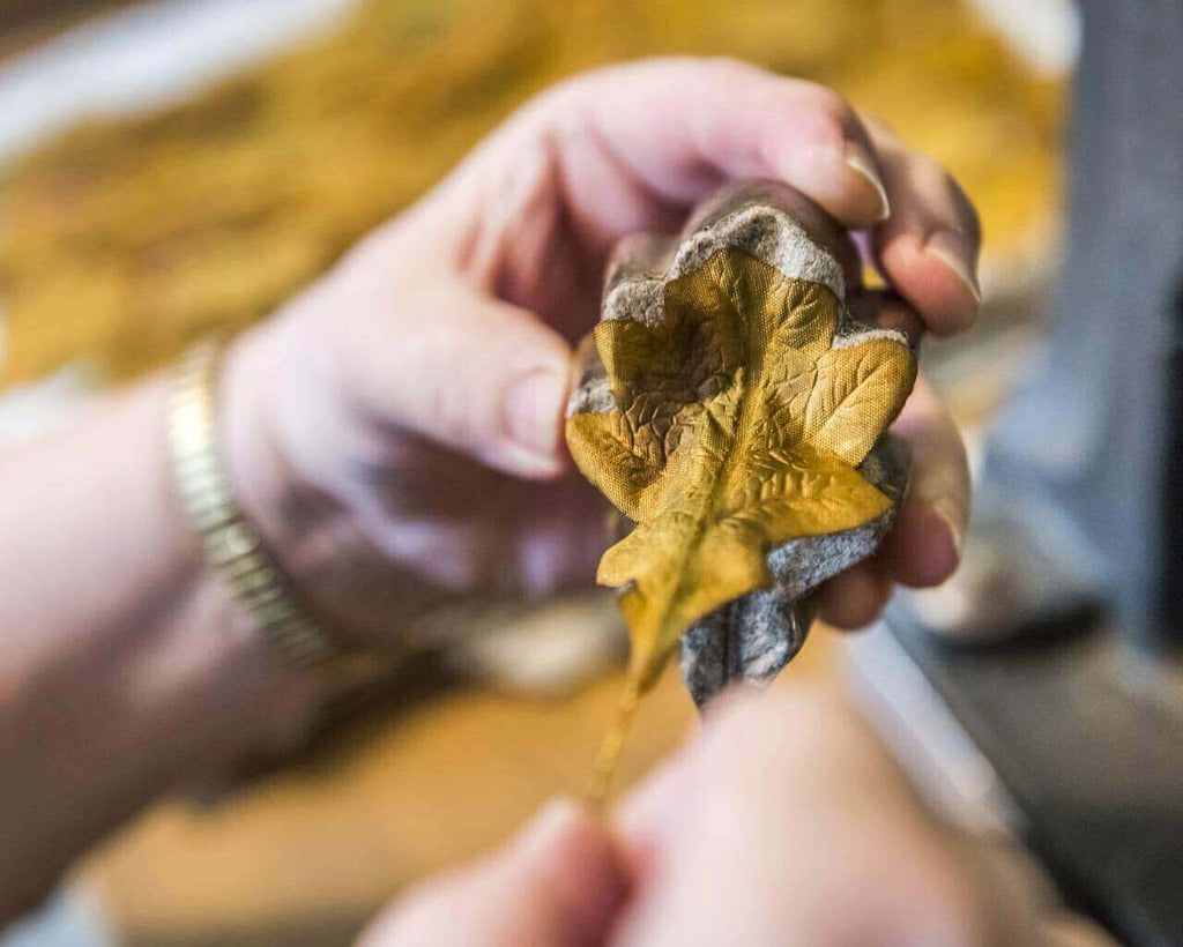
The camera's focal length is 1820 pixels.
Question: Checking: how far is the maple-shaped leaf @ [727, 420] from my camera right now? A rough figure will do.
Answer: ~312 millimetres

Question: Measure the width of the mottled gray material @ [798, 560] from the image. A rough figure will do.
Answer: ~56 millimetres

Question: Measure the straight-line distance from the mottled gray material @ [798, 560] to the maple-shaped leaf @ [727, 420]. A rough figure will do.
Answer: ~29 millimetres

